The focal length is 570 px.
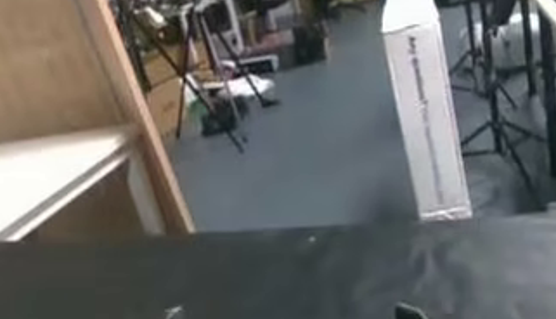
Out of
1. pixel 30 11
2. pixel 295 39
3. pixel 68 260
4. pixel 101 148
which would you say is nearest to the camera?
pixel 68 260

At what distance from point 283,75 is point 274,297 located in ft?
14.851

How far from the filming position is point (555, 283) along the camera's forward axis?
0.470 m

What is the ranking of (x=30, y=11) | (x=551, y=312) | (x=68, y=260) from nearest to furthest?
(x=551, y=312)
(x=68, y=260)
(x=30, y=11)

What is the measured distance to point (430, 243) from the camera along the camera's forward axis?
1.876 ft

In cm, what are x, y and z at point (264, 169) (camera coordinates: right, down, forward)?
(-7.8, 5.4, 312.5)

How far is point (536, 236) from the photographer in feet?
1.756

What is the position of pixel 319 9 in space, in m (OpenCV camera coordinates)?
(0.475, -1.722, 6.673)

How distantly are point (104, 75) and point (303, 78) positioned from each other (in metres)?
3.130

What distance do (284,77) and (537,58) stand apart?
219.9 cm

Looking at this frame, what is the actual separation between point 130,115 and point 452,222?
1.018 m

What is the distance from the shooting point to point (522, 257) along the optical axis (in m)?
0.513

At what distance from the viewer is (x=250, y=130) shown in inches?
149.80

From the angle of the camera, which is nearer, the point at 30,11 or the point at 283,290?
the point at 283,290

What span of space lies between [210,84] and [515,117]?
251.6cm

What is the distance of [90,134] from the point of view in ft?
4.768

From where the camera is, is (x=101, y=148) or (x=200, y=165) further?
(x=200, y=165)

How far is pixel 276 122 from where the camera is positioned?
3824 millimetres

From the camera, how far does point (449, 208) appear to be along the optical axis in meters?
1.269

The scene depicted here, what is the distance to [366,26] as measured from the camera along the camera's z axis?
5952 mm

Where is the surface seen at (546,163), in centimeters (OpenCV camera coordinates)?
(104.4, 1.8, 223.8)

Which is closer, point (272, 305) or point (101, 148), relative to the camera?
point (272, 305)

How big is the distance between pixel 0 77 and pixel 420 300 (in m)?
1.612
